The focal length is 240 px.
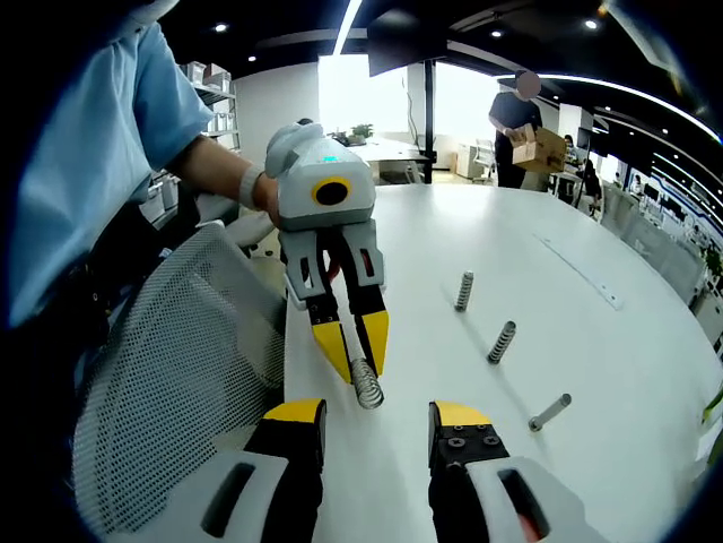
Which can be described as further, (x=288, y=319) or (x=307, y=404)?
(x=288, y=319)

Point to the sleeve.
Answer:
(170, 104)

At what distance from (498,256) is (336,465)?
0.435m

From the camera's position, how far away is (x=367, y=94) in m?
3.309

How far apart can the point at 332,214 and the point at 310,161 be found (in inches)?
1.97

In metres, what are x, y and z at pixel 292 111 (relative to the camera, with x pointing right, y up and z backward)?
(-1.431, 3.202, -3.337)

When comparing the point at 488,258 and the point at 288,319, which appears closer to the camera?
the point at 288,319

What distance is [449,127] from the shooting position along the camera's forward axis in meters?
3.632

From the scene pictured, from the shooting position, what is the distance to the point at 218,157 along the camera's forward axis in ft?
0.738

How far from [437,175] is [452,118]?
1.245 m

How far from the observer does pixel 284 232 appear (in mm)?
191

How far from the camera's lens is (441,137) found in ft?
12.413

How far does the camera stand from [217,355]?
21.9 centimetres

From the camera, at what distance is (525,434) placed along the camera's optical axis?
164 millimetres

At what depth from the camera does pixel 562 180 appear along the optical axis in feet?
8.485

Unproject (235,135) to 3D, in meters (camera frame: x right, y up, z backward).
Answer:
(-2.385, 2.687, -3.111)

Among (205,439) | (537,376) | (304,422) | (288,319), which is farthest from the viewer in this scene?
(288,319)

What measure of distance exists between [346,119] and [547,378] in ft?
15.360
